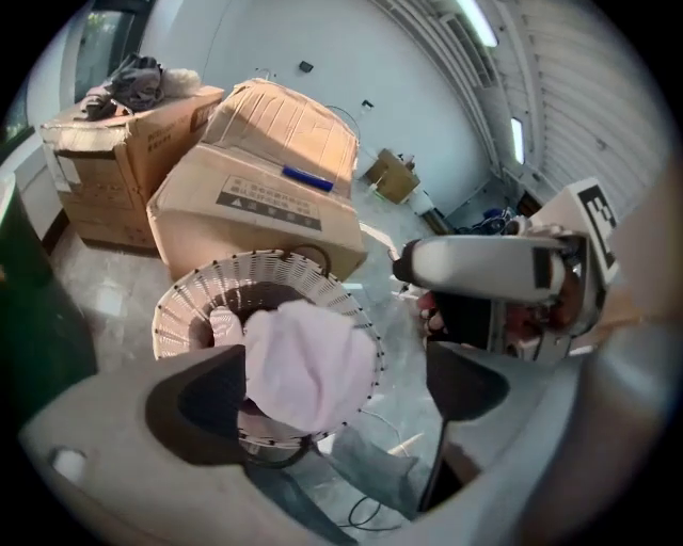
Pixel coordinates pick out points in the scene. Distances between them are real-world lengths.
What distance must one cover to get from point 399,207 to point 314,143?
120.20 inches

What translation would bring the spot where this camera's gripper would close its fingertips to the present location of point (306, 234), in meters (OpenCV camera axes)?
(-0.087, -0.138, 0.258)

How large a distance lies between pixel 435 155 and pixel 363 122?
190.6 centimetres

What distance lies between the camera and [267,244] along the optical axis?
34.2 centimetres

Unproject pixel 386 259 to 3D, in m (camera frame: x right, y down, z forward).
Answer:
(0.457, -0.103, 1.562)

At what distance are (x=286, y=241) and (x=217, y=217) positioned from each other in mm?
153

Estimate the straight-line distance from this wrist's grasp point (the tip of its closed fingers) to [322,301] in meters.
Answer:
0.347

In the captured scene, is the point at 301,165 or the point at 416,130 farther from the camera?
the point at 416,130

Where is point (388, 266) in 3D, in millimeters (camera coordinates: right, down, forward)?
(464, -38, 1514)

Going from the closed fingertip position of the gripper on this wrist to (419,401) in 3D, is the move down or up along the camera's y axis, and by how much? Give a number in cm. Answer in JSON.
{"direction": "down", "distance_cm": 83.3}

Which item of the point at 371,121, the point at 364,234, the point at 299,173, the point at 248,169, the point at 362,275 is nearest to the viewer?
the point at 248,169

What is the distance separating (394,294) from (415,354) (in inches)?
19.90

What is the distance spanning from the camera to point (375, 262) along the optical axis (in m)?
1.412

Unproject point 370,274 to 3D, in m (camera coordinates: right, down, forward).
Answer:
(0.243, 0.037, 1.289)

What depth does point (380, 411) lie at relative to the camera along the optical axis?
2.271 ft

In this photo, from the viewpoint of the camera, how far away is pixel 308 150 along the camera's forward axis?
50.5 cm

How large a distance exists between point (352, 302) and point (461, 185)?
18.008ft

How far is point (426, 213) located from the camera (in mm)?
4229

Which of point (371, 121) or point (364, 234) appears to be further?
point (371, 121)

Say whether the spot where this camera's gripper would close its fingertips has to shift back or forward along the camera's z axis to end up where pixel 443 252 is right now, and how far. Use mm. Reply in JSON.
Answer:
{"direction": "back", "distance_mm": 25}

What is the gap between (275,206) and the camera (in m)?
0.356

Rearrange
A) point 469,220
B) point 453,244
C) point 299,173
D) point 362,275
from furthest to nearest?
point 469,220 → point 362,275 → point 299,173 → point 453,244

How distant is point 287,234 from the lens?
0.340 m

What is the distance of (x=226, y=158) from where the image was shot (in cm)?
33.7

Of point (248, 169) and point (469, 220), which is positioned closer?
point (248, 169)

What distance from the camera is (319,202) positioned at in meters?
0.475

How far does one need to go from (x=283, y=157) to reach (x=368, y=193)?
2.222 meters
